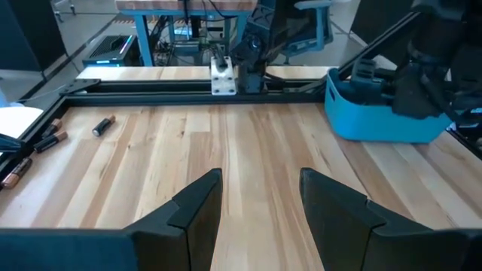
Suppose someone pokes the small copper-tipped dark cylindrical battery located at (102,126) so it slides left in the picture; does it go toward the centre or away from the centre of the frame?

away from the centre

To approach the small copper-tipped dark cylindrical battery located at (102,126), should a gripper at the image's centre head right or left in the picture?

left

